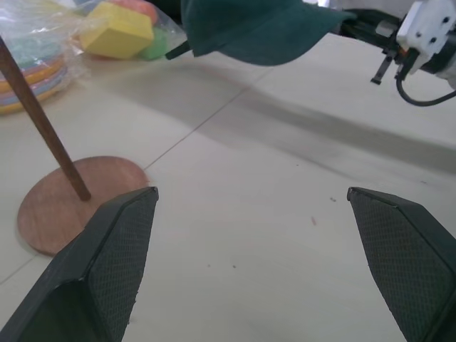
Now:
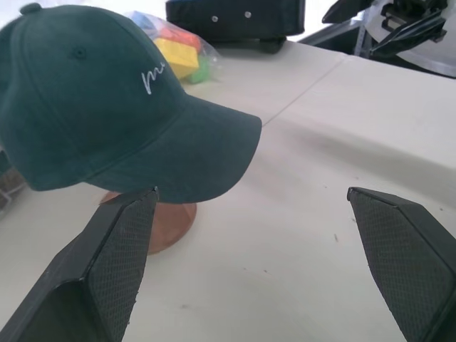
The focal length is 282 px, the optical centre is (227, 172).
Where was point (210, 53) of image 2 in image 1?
[167, 23]
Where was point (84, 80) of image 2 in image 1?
out of view
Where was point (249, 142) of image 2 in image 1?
moved
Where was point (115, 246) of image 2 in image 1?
on the gripper
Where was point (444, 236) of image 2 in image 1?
on the gripper
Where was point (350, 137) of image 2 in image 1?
[324, 112]
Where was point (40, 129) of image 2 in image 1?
out of view
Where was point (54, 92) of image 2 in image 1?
out of view
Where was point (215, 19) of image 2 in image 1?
out of view
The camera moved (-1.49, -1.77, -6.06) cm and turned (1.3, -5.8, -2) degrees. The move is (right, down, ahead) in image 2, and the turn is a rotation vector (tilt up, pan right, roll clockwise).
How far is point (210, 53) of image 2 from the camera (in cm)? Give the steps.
Match in image 1: (167, 23)
Lens distortion: small
With the camera's turn undone = (167, 23) rotated by (-1.3, 5.8, 2) degrees = (202, 32)
Shift in y = 32 - 53 = -21 px
Pixels from centre = 32 - 172 = -140 px
Depth = (focal length * move down - pixels from centre * move ahead) / shift = (282 * (-1.77) - (-140) * (-6.06)) / (-21) = (-499.14 - 848.4) / (-21) = -1347.54 / (-21) = 64.2 cm
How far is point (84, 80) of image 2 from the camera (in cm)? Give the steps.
Match in image 1: out of view, so can't triangulate
Depth ~ 19.1 cm
